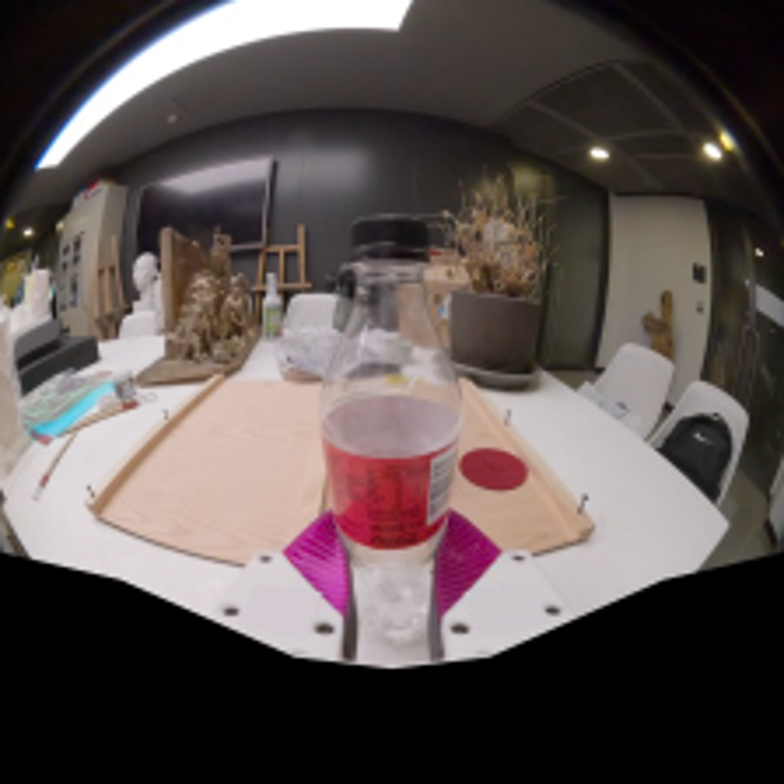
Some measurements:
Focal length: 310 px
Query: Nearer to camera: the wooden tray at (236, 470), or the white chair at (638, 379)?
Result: the wooden tray
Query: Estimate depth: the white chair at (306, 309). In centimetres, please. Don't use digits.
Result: one hundred eighty-four centimetres
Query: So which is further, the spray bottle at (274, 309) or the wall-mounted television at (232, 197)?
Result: the wall-mounted television
